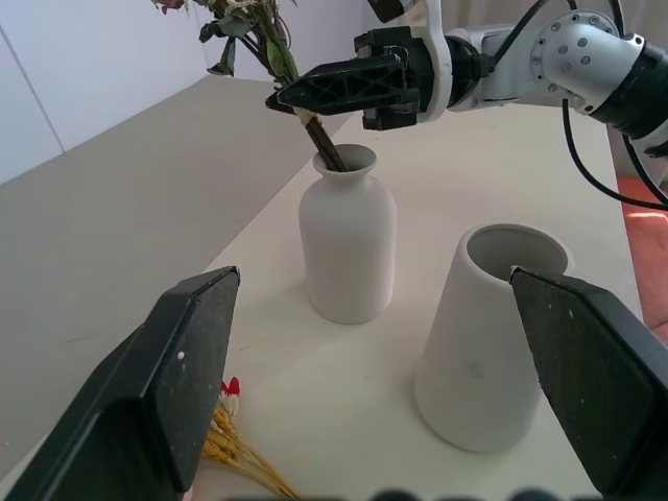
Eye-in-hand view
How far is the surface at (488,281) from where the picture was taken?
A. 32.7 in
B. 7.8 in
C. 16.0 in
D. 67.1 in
B

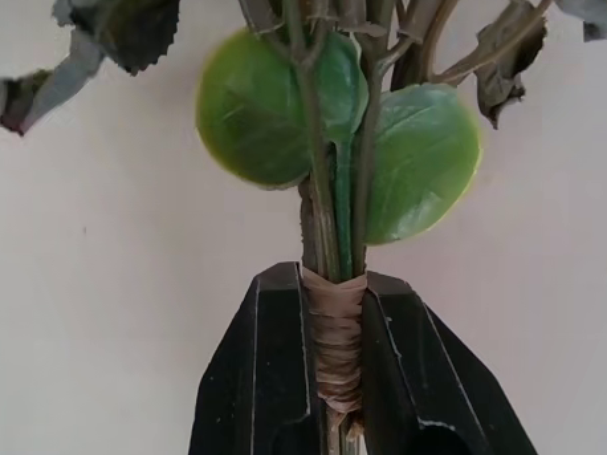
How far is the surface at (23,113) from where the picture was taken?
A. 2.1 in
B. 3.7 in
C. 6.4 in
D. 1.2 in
B

